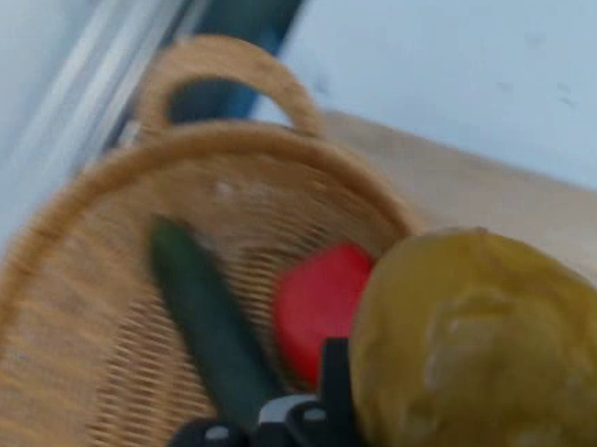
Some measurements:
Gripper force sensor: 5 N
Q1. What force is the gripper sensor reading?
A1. 5 N

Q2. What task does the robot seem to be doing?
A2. Moving produce into or out of a basket

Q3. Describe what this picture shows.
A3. A blurry close-up shows a yellowish-brown rounded object by a dark gripper, over a woven basket holding a long dark green item and a red one.

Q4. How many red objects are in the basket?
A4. One

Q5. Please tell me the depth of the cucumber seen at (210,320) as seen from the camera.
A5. Its depth is about 448 mm.

